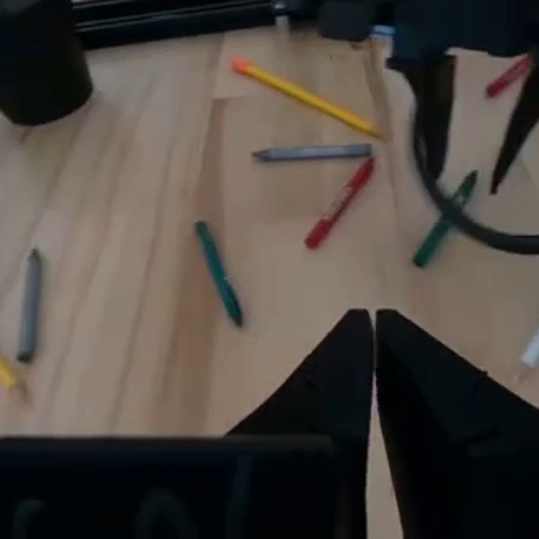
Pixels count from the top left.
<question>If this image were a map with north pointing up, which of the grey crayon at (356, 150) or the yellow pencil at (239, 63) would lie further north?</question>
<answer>the yellow pencil</answer>
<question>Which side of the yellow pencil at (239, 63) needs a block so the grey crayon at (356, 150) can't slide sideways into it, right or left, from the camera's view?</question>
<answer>right</answer>
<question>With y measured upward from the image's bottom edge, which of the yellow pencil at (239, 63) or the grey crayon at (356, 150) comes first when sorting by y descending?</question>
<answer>the yellow pencil</answer>
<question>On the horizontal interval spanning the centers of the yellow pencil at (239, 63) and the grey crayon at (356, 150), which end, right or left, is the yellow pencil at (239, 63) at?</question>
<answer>left</answer>
